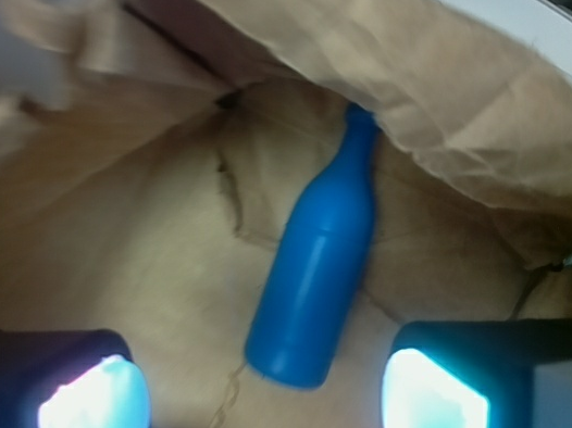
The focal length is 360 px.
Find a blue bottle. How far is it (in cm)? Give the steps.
Position in the image: (320, 262)
Edges: (285, 232), (366, 260)
Span in the image = √((366 - 285)² + (260 - 232)²) = 86 px
Actual span ≈ 3.1 cm
Distance = focal length · actual span / span in the image = 360 · 3.1 / 86 = 13.0 cm
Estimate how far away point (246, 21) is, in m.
0.057
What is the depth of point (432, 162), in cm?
6.9
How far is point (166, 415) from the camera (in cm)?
16.0
